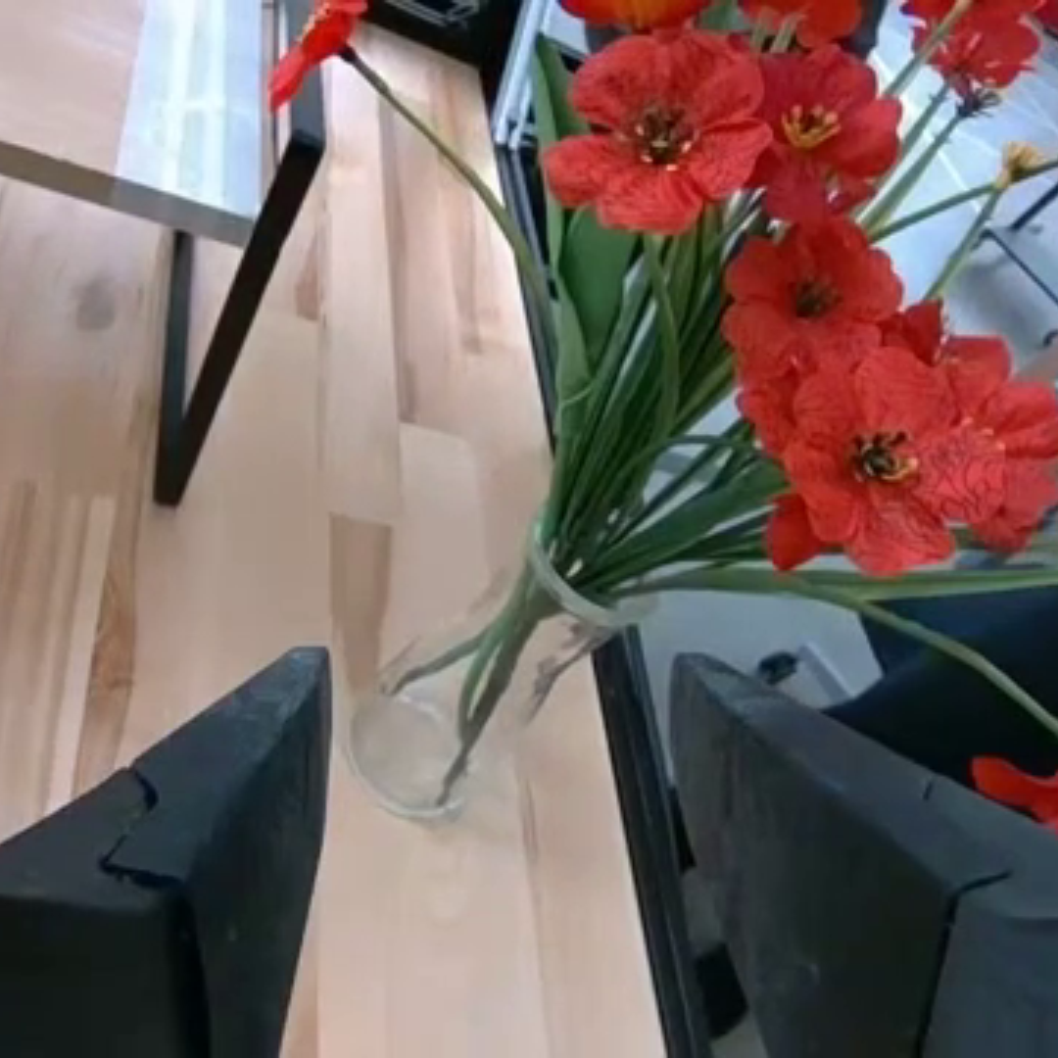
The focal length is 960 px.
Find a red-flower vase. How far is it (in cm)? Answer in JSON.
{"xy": [442, 718], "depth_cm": 35.6}
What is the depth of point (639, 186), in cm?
16.2
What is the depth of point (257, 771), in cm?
7.4
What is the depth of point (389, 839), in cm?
36.2
